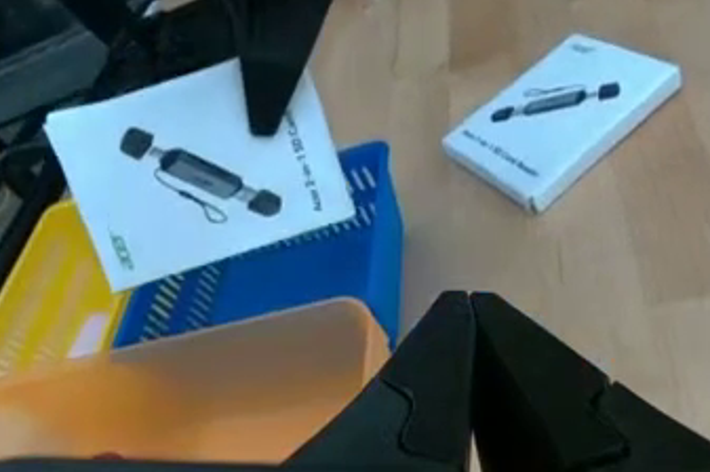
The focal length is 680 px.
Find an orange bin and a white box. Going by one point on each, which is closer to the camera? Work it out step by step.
Orange bin: at (222, 395), depth ≈ 34.9 cm
White box: at (578, 102), depth ≈ 39.7 cm
Comparison: 34.9 < 39.7
Answer: orange bin
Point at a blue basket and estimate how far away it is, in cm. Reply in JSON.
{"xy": [333, 262], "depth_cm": 40.8}
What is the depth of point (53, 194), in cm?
63.2
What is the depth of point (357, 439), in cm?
6.1
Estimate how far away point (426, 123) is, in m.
0.470
